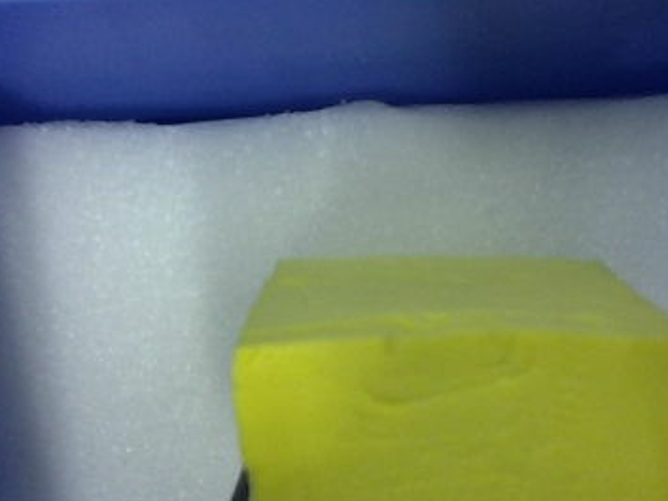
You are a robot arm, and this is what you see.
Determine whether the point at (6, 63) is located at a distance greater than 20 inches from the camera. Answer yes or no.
no
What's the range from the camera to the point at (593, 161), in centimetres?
17.7 centimetres
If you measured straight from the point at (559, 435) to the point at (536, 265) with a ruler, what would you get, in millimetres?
52 millimetres
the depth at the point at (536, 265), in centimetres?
17.0 centimetres
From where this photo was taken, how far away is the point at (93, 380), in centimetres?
18.7 centimetres
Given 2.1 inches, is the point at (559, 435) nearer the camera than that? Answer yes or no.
no
